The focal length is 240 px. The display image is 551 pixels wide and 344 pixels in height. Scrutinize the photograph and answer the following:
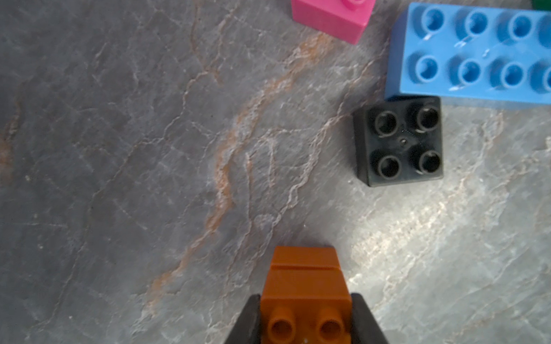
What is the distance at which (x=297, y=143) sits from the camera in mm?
117

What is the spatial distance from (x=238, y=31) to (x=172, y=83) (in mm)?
40

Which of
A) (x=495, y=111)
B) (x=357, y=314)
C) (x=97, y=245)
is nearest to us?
(x=357, y=314)

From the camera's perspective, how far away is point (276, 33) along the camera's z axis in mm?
113

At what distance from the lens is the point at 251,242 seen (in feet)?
0.41

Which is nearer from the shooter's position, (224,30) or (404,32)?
(404,32)

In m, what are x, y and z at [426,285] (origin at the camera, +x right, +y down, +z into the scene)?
(0.080, 0.056, 0.118)

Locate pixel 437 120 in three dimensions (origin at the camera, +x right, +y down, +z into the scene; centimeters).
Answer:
(6.3, -1.9, 8.7)

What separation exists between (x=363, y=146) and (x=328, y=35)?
52 mm

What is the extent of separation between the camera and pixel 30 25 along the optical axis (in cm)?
12.6

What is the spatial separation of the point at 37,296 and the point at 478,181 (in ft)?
0.80

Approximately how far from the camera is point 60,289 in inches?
5.61

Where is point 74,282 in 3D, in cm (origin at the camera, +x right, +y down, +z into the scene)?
(-10.9, 5.7, 14.1)

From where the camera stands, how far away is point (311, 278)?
91mm

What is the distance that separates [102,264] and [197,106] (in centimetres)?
9.6

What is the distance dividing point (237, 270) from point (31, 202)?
0.11 meters

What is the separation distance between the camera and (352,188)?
0.382ft

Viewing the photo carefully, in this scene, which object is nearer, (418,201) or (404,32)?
(404,32)

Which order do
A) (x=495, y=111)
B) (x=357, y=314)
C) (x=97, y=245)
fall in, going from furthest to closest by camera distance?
(x=97, y=245)
(x=495, y=111)
(x=357, y=314)

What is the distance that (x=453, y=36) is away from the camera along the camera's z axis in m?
0.09

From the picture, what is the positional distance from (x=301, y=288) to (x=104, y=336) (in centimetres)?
13.0

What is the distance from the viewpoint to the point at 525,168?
0.344 ft

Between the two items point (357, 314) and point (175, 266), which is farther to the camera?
point (175, 266)
